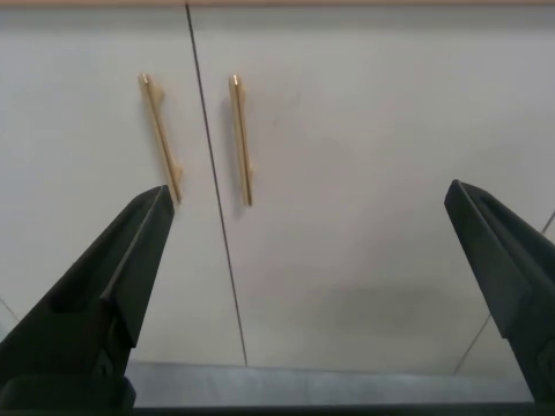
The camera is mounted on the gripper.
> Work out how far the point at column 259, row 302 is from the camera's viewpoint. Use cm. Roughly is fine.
58 cm
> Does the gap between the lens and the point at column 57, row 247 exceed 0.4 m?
yes
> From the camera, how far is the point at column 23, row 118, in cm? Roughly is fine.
36 cm
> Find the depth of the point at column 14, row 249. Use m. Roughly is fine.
0.50 m
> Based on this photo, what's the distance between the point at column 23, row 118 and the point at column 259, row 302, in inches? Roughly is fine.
15 in
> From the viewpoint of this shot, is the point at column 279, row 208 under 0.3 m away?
no
